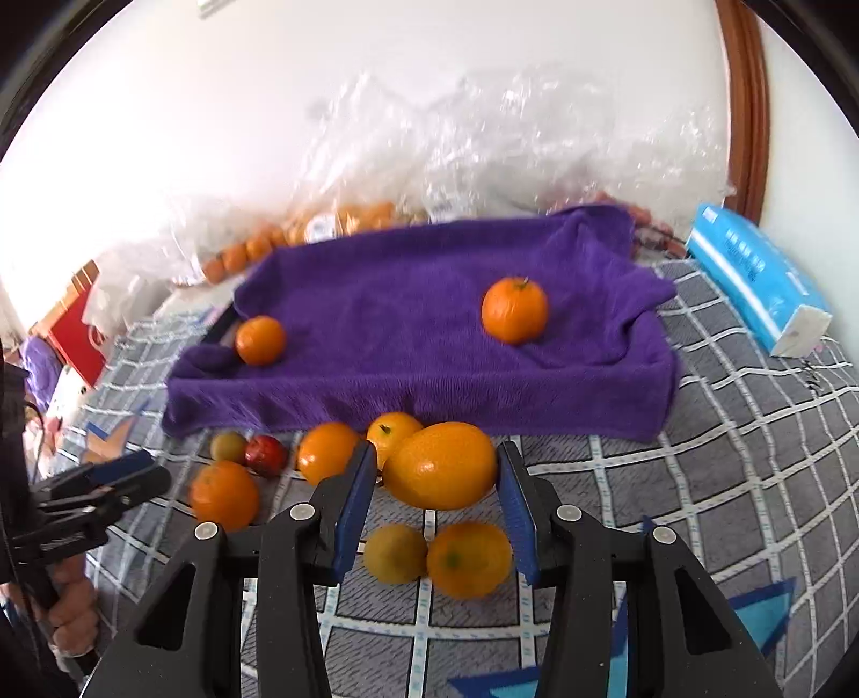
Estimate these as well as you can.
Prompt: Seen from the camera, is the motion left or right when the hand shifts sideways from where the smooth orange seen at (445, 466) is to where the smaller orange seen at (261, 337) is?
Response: Left.

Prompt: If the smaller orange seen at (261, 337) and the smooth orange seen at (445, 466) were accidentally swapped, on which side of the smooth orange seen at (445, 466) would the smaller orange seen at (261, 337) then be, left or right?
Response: Right.

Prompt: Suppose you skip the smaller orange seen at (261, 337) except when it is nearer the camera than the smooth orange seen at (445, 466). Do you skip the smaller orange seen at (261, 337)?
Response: Yes.

